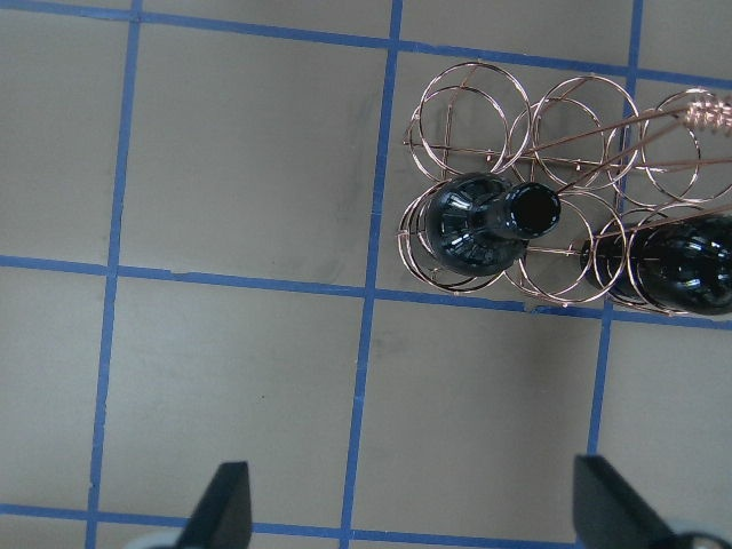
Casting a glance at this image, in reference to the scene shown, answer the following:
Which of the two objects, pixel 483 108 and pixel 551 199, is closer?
pixel 551 199

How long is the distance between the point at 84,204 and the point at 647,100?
555mm

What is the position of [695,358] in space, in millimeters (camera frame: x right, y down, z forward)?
(331, 85, 537)

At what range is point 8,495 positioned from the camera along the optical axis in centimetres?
50.9

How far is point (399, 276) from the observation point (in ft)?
1.703

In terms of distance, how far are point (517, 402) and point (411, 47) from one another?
362 mm

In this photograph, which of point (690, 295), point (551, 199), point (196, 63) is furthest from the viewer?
point (196, 63)

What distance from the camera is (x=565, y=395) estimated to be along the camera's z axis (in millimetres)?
532

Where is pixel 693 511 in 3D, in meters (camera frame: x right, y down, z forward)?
(0.335, 0.244, 0.544)

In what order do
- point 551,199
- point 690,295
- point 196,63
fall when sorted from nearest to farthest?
point 551,199, point 690,295, point 196,63

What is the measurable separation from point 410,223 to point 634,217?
224 mm

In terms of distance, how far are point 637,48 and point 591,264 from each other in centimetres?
22.5

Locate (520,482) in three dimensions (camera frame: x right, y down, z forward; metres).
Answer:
(0.153, 0.208, 0.533)

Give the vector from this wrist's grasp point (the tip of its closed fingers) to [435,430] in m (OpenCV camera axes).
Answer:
(0.054, 0.097, 0.366)

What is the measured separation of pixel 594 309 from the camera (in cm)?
53.0

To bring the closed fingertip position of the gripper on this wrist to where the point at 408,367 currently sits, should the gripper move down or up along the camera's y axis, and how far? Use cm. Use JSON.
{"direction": "down", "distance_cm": 3.4}

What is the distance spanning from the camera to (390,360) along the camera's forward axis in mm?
522

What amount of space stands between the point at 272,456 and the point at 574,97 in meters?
0.460

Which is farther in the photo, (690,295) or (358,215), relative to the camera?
(358,215)

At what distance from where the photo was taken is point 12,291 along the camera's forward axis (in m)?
0.501

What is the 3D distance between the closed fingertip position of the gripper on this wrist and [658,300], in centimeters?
32.2

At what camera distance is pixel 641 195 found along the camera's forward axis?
527 mm

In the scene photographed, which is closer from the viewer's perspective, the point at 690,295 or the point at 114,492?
the point at 690,295

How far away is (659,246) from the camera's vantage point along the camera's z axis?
388 mm

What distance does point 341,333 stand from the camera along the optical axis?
0.518 m

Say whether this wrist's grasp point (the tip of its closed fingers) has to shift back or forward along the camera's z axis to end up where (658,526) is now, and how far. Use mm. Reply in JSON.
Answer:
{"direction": "back", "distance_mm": 50}

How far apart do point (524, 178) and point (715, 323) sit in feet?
0.802
